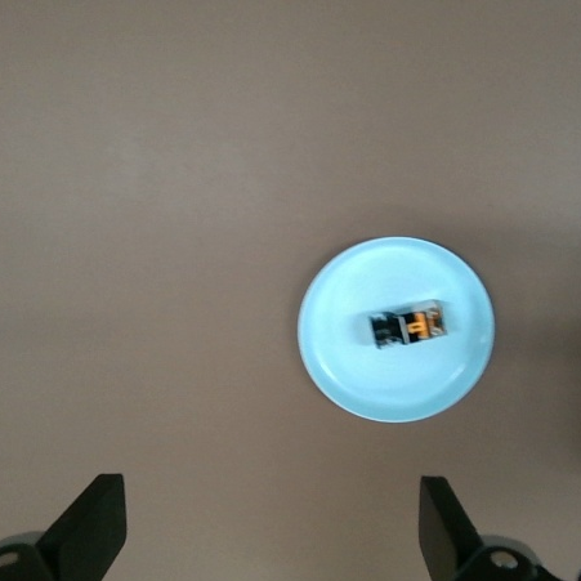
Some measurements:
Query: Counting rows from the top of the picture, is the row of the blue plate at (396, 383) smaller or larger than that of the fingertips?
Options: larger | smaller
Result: smaller
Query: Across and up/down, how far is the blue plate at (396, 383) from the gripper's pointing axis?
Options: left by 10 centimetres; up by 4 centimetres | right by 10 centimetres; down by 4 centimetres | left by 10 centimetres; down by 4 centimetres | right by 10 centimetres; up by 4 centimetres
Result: right by 10 centimetres; down by 4 centimetres
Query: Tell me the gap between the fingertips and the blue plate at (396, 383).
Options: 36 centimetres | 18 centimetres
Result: 36 centimetres
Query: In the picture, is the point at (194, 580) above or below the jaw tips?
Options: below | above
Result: below
